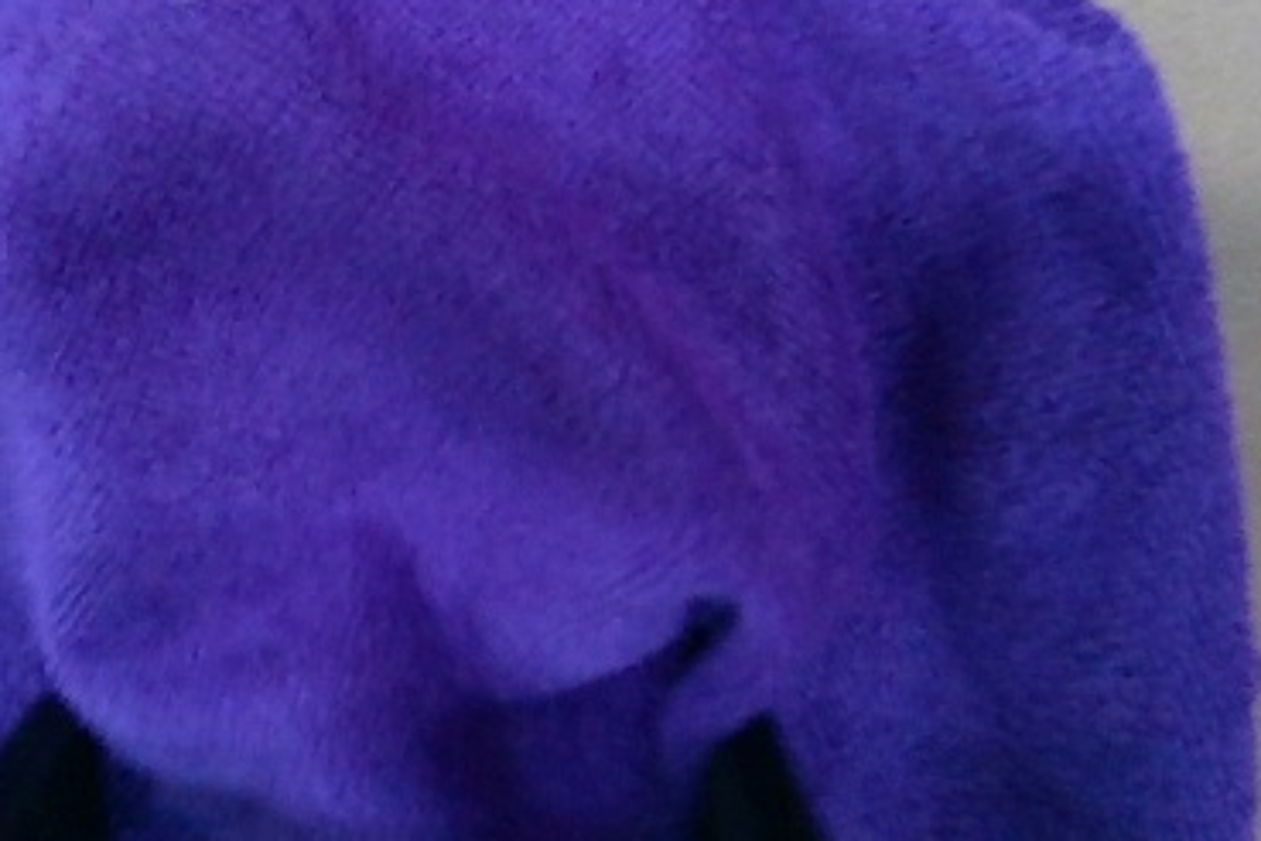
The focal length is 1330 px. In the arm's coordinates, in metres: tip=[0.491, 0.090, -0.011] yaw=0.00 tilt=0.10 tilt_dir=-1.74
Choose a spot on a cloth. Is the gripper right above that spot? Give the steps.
Cloth: at (442, 316)
Spot straight below the gripper: (413, 753)
Gap right in the picture: about 0.006 m
Gap up in the picture: about 0.065 m
Picture right, in the arm's axes = (cos(yaw), sin(yaw)) = (cos(0.00), sin(0.00)) = (1.000, 0.000)
Picture up, in the arm's axes = (-sin(yaw), cos(yaw)) = (0.000, 1.000)
Move = gap right * picture right + gap up * picture up = 0.006 * (1.000, 0.000) + 0.065 * (0.000, 1.000) = (0.006, 0.065) m
Target = tip + move = (0.491, 0.090) + (0.006, 0.065) = (0.497, 0.155) m
Distance to move = sqrt(0.006^2 + 0.065^2) = 0.065 m
Lined up (within 0.02 m)? 0.065 >= 0.02, so no
